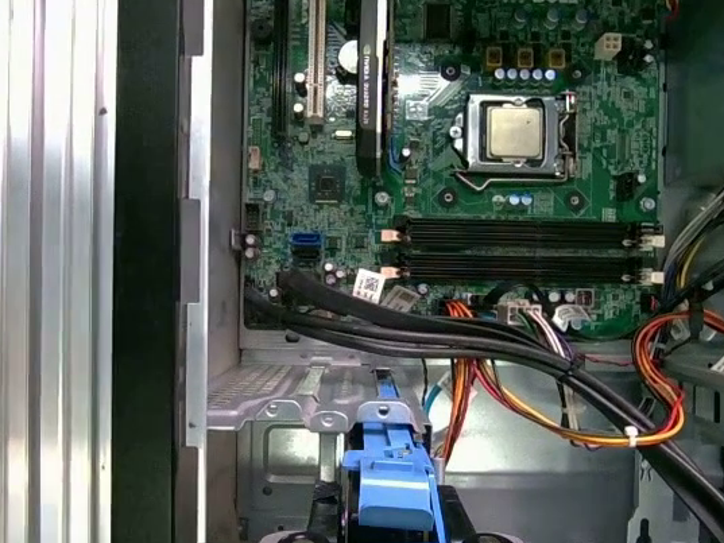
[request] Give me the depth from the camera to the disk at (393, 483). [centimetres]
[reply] Around 12.5 centimetres.
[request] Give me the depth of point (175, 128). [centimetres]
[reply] Around 15.9 centimetres.
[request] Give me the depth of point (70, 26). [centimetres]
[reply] Around 33.7 centimetres.
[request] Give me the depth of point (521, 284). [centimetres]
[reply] Around 29.9 centimetres.
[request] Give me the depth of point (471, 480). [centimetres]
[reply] Around 32.4 centimetres.
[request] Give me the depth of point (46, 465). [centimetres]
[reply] Around 32.9 centimetres.
